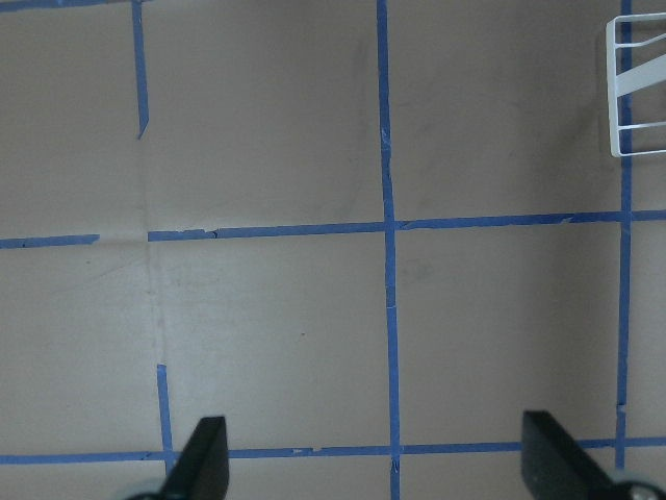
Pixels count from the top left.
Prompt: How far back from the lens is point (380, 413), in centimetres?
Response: I'd say 51.7 cm.

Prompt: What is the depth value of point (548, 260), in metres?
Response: Roughly 0.496 m.

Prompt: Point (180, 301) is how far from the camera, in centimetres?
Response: 51.2 cm or so.

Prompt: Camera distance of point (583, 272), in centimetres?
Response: About 49.6 cm.

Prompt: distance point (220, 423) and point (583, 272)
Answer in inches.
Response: Estimated: 18.0 in.

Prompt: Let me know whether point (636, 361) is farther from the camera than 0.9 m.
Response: No

